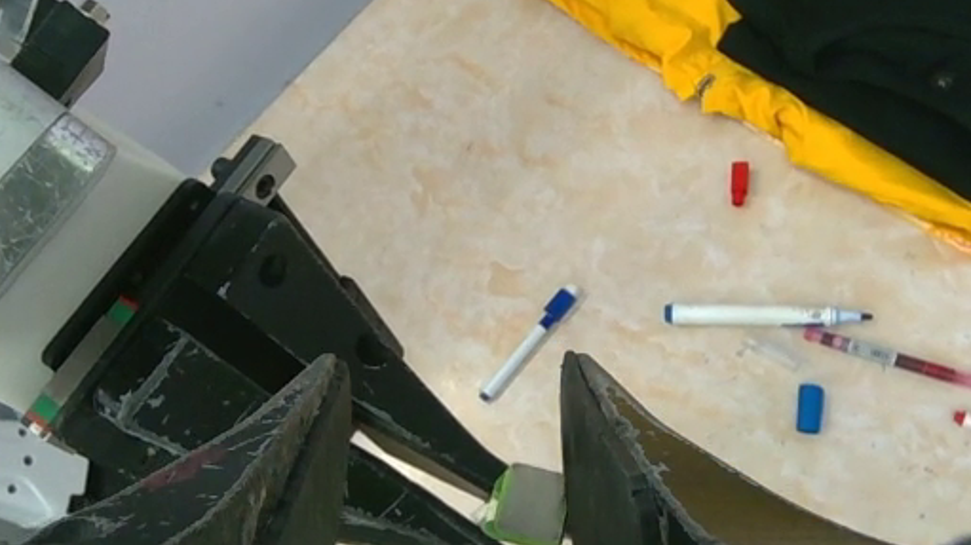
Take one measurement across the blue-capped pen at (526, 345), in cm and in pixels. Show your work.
Physical span: about 10.9 cm
Edge pixels: (483, 399), (574, 287)
Span in pixels = sqrt((574 - 483)^2 + (399 - 287)^2) = 144 px
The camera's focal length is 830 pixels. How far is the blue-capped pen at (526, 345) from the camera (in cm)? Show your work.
Depth = focal length * physical span / span in pixels = 830 * 10.9 / 144 = 62.8 cm
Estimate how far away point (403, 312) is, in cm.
67.9
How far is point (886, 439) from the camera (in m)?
0.531
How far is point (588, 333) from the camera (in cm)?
62.3
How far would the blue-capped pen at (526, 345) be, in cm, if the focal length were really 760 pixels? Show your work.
Depth = focal length * physical span / span in pixels = 760 * 10.9 / 144 = 57.5 cm
